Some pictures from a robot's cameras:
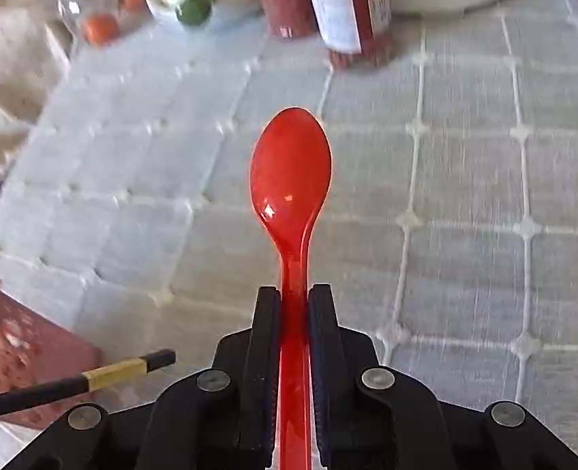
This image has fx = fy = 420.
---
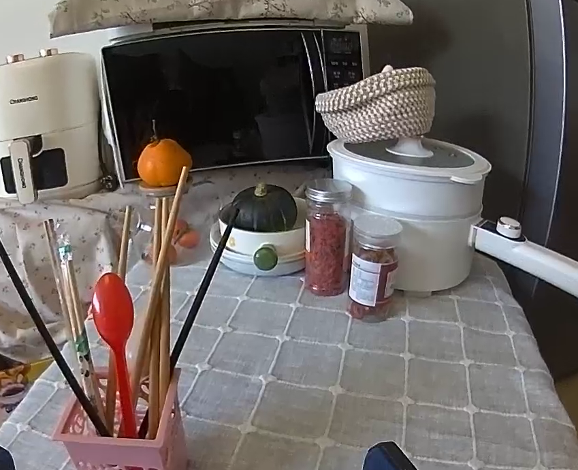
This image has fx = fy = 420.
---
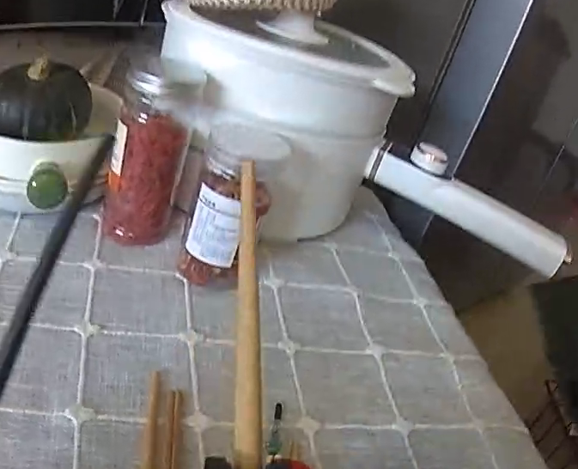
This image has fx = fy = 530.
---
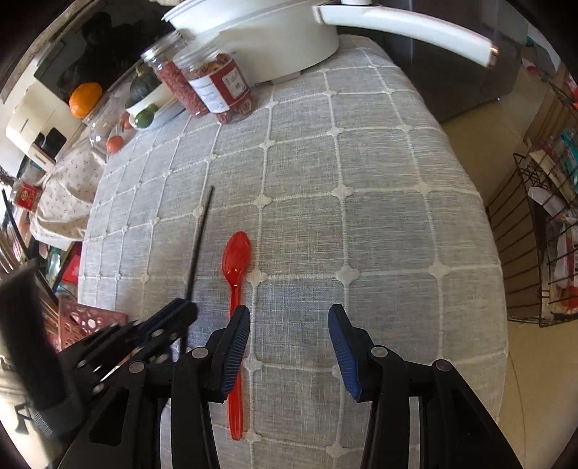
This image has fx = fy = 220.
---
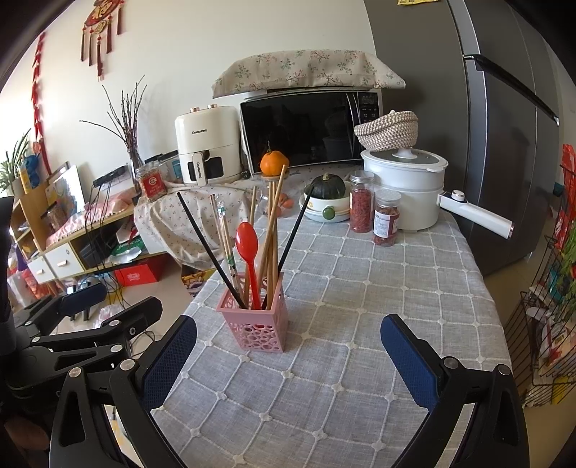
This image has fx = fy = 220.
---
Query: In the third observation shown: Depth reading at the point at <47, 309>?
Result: Approximately 33.2 cm.
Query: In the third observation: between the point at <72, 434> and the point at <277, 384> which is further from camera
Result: Probably the point at <277, 384>.
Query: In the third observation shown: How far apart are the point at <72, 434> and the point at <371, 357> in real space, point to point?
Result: About 23.1 cm.
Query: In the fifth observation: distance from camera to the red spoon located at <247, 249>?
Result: Estimated at 25.5 cm.
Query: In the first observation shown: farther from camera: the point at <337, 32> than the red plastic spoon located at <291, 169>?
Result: Yep.
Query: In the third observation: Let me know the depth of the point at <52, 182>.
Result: The depth is 35.1 cm.
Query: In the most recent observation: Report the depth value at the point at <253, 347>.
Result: 30.6 cm, roughly.
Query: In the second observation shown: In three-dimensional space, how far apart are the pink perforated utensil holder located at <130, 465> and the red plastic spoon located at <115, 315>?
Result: It comes to 9.9 cm.
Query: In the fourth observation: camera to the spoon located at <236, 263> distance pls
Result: That's 17.9 cm.
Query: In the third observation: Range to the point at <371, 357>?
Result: Somewhere near 39.6 cm.
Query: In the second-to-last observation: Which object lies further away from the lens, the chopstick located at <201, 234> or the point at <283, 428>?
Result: That's the chopstick located at <201, 234>.
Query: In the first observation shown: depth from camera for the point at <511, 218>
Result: 22.2 cm from the camera.
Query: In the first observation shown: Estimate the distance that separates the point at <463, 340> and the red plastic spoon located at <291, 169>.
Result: About 14.0 cm apart.
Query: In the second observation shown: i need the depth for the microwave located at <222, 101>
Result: Its depth is about 68.4 cm.
